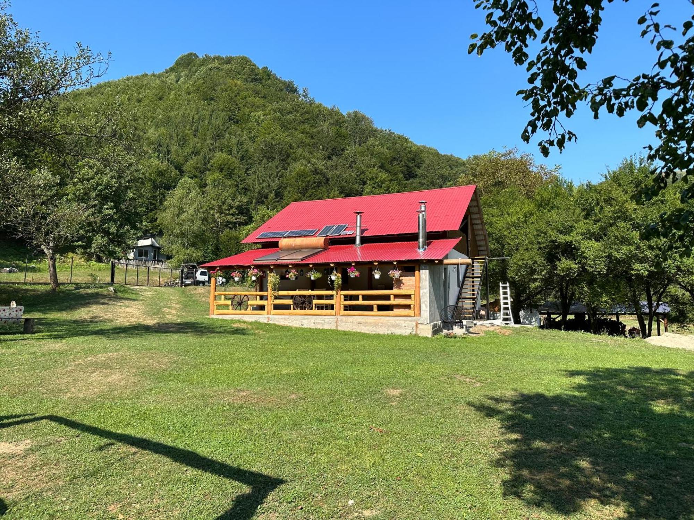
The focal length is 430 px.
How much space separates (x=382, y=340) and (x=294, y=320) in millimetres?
5404

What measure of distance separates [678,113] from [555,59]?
1.16 metres

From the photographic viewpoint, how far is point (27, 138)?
1207 cm

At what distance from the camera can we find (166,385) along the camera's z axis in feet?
24.6

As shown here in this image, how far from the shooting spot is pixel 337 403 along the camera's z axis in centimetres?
654

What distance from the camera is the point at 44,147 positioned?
41.1 feet

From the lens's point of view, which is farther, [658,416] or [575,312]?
[575,312]

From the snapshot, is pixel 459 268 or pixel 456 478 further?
pixel 459 268

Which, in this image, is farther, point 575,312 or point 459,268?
point 575,312

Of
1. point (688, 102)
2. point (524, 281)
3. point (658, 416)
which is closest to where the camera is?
point (688, 102)

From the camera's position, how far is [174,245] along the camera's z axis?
4359 centimetres

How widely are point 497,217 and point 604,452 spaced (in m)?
26.9

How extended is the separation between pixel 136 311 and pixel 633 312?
3373 centimetres

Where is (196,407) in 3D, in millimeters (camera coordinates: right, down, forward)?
(-2154, 2119, 6223)

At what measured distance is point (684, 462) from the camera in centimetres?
448

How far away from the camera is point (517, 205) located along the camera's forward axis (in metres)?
30.7

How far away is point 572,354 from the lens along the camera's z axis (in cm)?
1217

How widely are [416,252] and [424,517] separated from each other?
1367 cm

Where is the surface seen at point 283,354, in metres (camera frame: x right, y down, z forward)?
(-1.60, 2.39, 10.97)

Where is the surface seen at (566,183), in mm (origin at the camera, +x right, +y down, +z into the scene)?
(17444, -6091, 34594)

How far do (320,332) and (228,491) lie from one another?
40.7 ft

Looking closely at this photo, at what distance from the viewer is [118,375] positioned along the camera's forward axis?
8.11 meters

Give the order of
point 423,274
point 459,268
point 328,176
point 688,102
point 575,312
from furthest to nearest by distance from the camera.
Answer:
point 328,176
point 575,312
point 459,268
point 423,274
point 688,102
